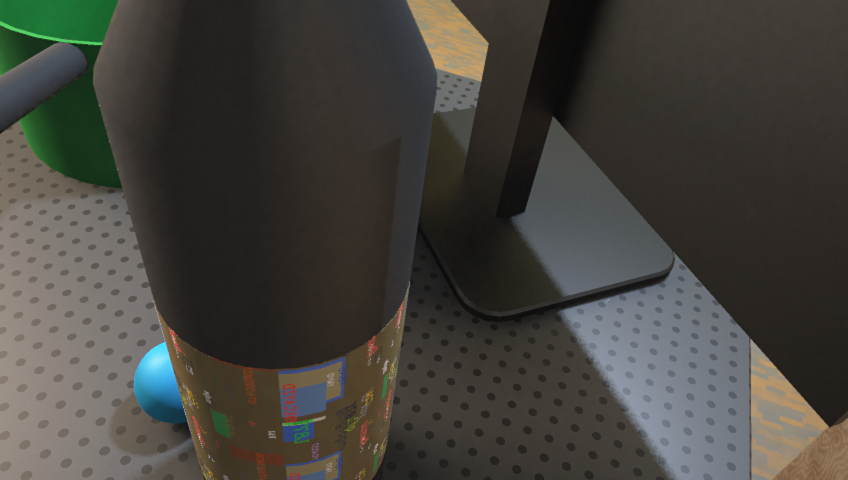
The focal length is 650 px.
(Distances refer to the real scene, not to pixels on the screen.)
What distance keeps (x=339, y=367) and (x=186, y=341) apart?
4.7 centimetres

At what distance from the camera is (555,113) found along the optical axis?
0.423 metres

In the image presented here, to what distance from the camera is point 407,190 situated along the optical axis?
17.6 centimetres

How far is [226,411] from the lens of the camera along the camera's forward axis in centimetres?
21.8

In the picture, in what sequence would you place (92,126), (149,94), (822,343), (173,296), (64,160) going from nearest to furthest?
(149,94), (173,296), (822,343), (92,126), (64,160)

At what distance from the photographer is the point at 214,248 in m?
0.162

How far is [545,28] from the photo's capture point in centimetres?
37.2

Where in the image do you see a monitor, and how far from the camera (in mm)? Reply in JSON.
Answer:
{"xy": [678, 145], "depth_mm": 327}

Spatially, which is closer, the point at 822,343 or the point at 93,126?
the point at 822,343

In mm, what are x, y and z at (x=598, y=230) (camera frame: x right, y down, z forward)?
(128, -7, 478)

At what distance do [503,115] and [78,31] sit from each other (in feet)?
1.225

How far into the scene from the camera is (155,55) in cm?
14.0

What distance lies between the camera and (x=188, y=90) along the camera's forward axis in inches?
5.47

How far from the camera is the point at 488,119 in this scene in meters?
0.454

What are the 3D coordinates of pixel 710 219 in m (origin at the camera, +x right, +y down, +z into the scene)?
(0.139, -0.010, 0.317)

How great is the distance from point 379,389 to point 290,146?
12.3cm

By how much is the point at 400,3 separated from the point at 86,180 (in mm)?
389
